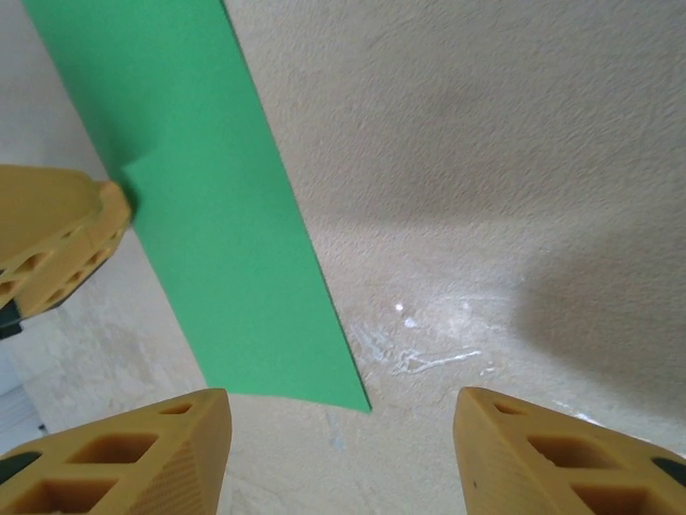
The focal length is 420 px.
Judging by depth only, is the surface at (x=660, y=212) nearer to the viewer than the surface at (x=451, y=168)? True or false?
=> True
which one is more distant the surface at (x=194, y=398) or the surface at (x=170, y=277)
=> surface at (x=170, y=277)
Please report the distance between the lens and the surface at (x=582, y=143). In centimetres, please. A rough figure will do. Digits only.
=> 8
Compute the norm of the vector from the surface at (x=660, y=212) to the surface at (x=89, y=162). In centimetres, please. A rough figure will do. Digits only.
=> 22
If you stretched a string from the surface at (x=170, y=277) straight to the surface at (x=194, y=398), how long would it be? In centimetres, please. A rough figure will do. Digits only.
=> 12
